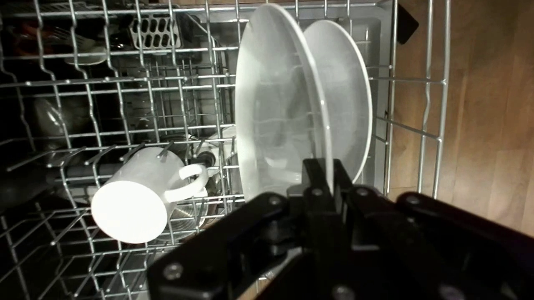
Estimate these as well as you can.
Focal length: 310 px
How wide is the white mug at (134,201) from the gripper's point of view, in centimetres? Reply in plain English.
The real width of the white mug at (134,201) is roughly 8.1 centimetres.
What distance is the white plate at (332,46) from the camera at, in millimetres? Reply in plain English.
Along the camera's viewing axis, the white plate at (332,46) is 317 millimetres out.
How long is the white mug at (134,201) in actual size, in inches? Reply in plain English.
Based on the photo, the length of the white mug at (134,201) is estimated at 4.8 inches.
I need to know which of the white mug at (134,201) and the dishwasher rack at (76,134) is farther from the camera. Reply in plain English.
Given the white mug at (134,201) and the dishwasher rack at (76,134), the farther one from the lens is the dishwasher rack.
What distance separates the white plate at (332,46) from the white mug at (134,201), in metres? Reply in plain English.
In the real scene, the white plate at (332,46) and the white mug at (134,201) are separated by 0.265 metres, point to point.
